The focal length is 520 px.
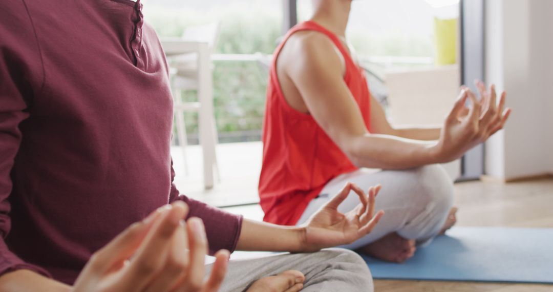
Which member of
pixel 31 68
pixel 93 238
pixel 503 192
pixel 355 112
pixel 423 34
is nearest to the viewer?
pixel 31 68

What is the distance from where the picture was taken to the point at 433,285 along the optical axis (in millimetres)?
1309

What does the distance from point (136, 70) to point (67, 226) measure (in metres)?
0.21

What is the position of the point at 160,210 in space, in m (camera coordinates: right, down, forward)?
(-0.09, 0.05, 0.39)

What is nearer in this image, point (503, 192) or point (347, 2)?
point (347, 2)

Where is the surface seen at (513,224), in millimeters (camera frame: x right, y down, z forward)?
(889, 293, 1943)

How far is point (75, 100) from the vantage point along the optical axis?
59 centimetres

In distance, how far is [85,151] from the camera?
24.1 inches

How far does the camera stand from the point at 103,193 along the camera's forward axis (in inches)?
25.1

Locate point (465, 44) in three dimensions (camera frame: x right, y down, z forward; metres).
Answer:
(1.14, -0.61, 3.13)

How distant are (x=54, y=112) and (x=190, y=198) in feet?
1.12

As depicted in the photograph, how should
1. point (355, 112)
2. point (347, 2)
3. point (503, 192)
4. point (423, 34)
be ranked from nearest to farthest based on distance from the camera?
point (355, 112) → point (347, 2) → point (503, 192) → point (423, 34)

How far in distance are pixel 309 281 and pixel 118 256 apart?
1.72 feet

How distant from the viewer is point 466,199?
2.51m

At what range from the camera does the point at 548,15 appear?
3.03 metres

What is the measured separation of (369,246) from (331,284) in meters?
0.77

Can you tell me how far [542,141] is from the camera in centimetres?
309

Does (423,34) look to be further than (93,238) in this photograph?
Yes

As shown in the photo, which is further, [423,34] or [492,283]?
[423,34]

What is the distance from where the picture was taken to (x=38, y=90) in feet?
1.80

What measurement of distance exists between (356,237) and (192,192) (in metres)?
2.01

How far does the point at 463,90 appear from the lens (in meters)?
1.11

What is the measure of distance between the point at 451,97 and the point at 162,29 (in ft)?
10.8
